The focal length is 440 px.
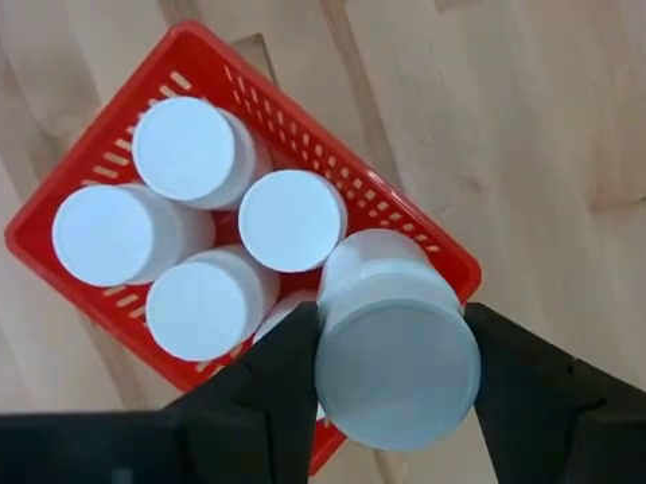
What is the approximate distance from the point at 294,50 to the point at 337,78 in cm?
2.6

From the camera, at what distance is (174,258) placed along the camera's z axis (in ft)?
0.53

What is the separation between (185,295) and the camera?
0.15 m

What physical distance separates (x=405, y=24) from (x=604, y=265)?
16.2 cm

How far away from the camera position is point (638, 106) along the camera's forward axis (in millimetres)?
214

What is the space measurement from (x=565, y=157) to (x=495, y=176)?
38mm

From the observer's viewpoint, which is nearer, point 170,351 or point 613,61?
point 170,351

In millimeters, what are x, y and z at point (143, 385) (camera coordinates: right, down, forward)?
(-93, 74, 231)

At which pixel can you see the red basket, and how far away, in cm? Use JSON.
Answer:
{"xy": [39, 214], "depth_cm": 17.2}

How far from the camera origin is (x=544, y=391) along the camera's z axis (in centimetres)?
6.6

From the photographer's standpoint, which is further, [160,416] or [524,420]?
[524,420]

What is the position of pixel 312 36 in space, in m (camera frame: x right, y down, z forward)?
(-0.005, -0.103, 0.220)

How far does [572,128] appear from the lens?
21.6 centimetres

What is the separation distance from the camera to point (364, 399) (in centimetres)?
9.0

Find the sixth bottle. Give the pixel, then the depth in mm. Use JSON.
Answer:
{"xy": [392, 342], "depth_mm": 89}

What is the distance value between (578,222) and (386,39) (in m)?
0.14

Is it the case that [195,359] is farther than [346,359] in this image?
Yes

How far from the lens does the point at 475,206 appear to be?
0.722 ft

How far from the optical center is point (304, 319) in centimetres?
9.5
